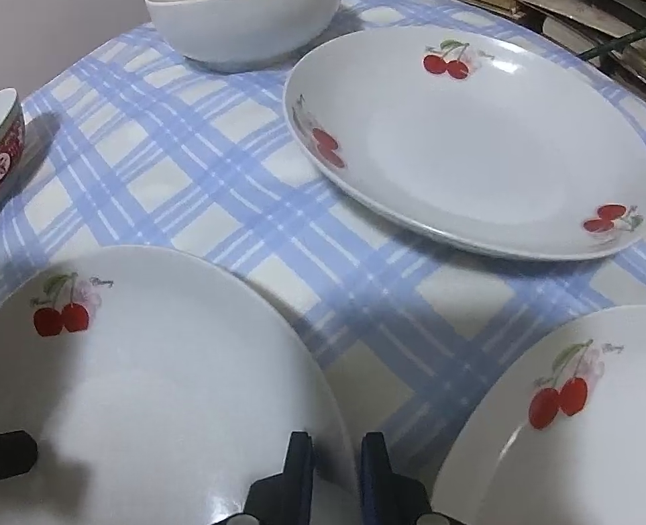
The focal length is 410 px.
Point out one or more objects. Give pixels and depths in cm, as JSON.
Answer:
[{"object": "checkered tablecloth", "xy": [176, 176], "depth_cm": 20.4}]

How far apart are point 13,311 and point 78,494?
0.273ft

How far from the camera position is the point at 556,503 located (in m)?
0.11

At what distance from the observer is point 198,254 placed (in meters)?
0.17

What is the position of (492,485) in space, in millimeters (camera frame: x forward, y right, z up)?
(109, 54, -69)

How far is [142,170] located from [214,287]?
11.2 centimetres

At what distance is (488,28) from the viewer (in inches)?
11.01

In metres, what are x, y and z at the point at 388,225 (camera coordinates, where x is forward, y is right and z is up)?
(0.170, 0.027, 0.016)

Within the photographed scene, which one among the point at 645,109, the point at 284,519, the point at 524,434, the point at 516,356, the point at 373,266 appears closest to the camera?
the point at 284,519

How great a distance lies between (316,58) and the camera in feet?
0.66

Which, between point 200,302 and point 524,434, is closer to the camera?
point 524,434

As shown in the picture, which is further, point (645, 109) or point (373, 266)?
point (645, 109)

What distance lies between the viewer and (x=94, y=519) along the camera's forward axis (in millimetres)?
121

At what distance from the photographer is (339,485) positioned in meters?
0.10

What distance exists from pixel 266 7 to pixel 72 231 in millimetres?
163

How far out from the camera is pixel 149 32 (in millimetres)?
333

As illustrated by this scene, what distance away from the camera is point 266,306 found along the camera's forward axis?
0.428 feet

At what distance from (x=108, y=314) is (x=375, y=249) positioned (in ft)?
0.37
